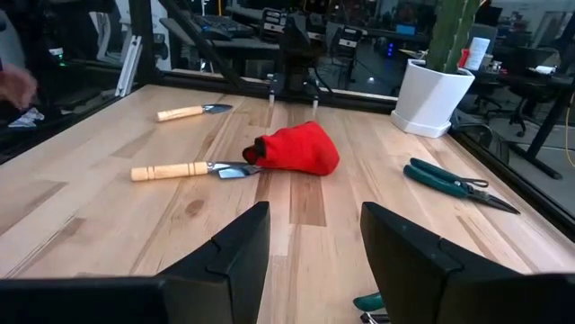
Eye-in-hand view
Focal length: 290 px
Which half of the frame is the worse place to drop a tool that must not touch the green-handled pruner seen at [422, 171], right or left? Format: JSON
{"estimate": "right"}

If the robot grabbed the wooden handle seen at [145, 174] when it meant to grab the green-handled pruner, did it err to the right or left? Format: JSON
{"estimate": "left"}

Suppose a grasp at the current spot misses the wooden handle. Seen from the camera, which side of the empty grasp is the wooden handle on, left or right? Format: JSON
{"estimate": "left"}

